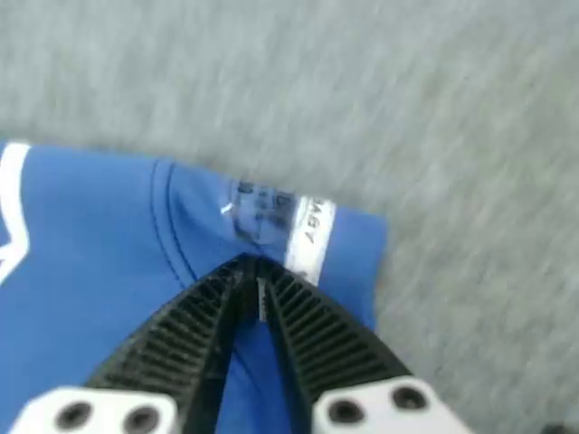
If I'm looking through this camera, how far away is the point at [317, 316]? Reply in plain English.
=> Roughly 103 mm from the viewpoint.
How much distance separates the camera from the point at [361, 215]? Reply in plain English.
=> It's 120 mm away.
Distance from camera to the sewn-in label at [308, 232]: does it exceed 60 mm? (yes/no)
=> Yes.
